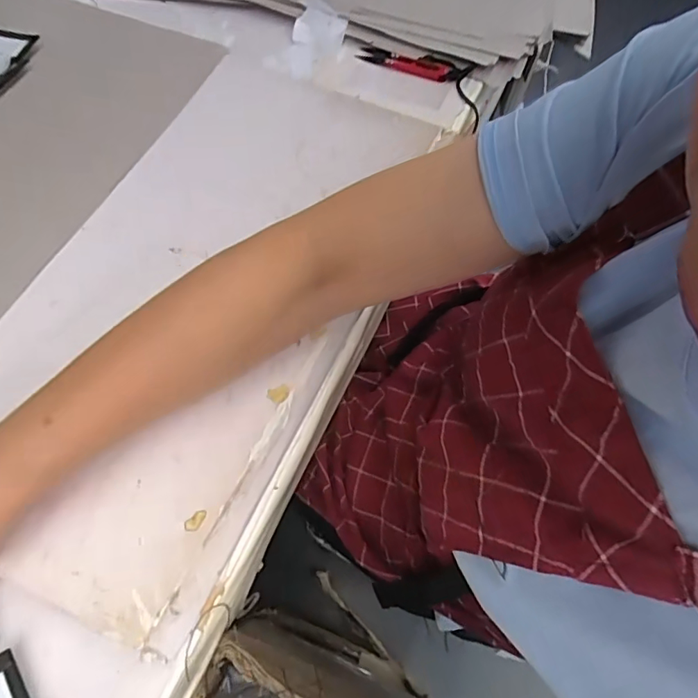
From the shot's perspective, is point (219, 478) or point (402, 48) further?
point (402, 48)

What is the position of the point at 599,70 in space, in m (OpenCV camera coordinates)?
(0.123, -0.137, 0.243)

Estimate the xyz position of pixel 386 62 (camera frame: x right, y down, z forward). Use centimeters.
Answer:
(4.0, -30.8, 53.1)

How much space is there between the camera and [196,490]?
1.003ft

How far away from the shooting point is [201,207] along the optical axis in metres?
0.402

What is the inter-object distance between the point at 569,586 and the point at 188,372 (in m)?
0.226

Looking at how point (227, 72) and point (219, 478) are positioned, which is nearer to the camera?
point (219, 478)

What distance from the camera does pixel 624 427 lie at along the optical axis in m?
0.221

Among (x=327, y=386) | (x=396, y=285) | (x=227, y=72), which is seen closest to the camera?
(x=396, y=285)

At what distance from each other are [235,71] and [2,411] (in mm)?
363

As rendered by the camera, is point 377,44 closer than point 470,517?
No

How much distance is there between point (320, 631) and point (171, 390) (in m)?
0.646

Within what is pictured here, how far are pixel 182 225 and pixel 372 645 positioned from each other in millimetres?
696

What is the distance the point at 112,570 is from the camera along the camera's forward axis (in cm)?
28.2

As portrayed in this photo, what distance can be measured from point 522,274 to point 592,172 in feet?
0.256

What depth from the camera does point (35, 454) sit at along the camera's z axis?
24.3cm

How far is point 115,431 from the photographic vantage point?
10.14 inches

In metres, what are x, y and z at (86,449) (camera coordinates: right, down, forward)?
(-0.134, 0.051, 0.252)

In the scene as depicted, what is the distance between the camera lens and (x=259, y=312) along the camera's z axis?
27.5 cm

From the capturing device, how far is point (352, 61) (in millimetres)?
535

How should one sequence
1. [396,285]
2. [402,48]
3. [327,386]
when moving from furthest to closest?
1. [402,48]
2. [327,386]
3. [396,285]

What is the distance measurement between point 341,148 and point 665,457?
0.355m

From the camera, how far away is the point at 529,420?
0.279 m
